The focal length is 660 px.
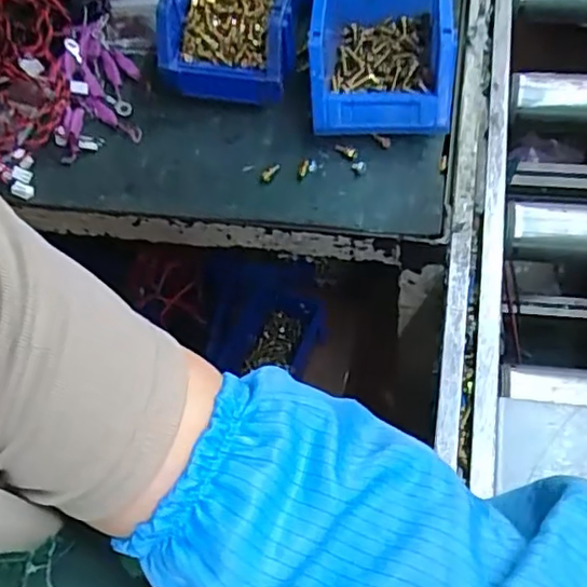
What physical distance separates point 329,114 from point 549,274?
0.782 metres

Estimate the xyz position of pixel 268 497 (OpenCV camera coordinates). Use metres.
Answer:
(-0.009, 0.071, 0.227)

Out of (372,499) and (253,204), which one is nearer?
(372,499)

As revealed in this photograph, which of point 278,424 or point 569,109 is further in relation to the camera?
point 569,109

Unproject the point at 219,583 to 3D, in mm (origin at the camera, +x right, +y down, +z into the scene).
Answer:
(-25, 99, 222)

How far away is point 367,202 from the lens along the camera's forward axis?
51.1 centimetres

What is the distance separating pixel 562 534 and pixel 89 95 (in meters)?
0.510

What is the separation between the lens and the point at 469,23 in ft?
2.129

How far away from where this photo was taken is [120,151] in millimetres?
559

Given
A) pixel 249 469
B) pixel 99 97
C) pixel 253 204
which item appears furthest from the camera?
pixel 99 97

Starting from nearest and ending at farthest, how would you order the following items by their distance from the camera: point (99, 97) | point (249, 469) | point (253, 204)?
point (249, 469) < point (253, 204) < point (99, 97)

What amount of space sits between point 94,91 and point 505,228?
36.5 cm

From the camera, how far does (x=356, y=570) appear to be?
24.0 centimetres

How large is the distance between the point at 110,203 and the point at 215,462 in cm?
34.2

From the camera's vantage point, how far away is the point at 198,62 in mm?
555

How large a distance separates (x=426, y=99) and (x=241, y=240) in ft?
0.590

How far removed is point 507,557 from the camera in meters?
0.244

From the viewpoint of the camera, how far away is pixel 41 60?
0.587m

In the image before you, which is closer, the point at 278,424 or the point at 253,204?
the point at 278,424

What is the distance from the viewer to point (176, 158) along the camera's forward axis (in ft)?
1.809

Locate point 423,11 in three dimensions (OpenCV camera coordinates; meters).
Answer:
(0.114, -0.245, 0.585)

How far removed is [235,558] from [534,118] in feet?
1.753

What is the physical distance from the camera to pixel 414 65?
551mm
